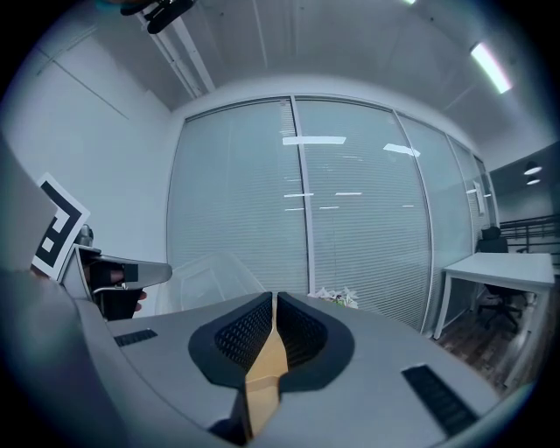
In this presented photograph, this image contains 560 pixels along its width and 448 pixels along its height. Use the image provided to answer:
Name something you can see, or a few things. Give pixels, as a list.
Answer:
- white desk (495,263)

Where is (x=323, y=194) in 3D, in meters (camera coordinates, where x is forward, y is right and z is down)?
(0.829, 0.291, -0.204)

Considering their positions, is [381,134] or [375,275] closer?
[375,275]

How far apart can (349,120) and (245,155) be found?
3.040 ft

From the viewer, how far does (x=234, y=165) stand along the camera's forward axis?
876mm

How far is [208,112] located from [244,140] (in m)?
0.591

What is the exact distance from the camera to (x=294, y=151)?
861 millimetres

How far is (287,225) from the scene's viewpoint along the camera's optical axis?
0.823m

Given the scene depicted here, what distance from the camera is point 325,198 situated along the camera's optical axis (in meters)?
0.827

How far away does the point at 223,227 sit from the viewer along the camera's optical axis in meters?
0.842

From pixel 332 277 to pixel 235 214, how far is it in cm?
74.6

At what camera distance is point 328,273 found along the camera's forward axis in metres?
0.786

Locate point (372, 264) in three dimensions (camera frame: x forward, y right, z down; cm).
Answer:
(77.1, 63.3, 26.4)

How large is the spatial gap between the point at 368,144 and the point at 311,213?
0.767 metres

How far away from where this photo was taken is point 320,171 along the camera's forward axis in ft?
2.765

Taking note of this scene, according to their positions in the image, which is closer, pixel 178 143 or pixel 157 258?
pixel 157 258

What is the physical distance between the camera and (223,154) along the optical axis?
890 mm
